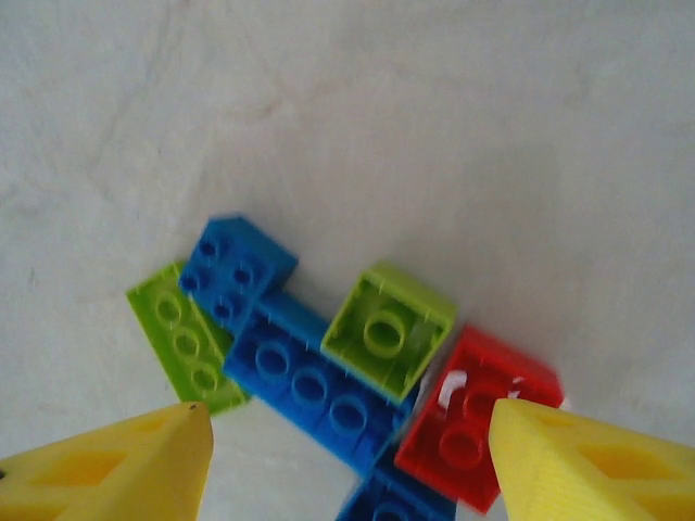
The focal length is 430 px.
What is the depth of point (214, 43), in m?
0.160
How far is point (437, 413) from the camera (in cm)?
13.5
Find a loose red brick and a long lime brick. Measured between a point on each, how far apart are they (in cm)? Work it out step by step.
Loose red brick: at (472, 417), depth ≈ 13.0 cm
Long lime brick: at (186, 342), depth ≈ 17.7 cm
Difference in the image plane ≈ 10.6 cm
Depth difference = 17.7 - 13.0 = 4.7 cm
Total distance = sqrt(difference in the image plane^2 + depth difference^2) = sqrt(10.6^2 + 4.7^2) = 11.6 cm
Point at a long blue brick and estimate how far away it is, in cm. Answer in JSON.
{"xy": [310, 384], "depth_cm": 15.0}
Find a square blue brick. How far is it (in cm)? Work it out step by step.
Location: (234, 266)
Edge pixels: (202, 308), (262, 232)
Span in pixels = sqrt((262 - 202)^2 + (308 - 232)^2) = 97 px
Physical span ≈ 3.6 cm
Depth = focal length * physical span / span in pixels = 430 * 3.6 / 97 = 16.0 cm
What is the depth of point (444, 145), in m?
0.138
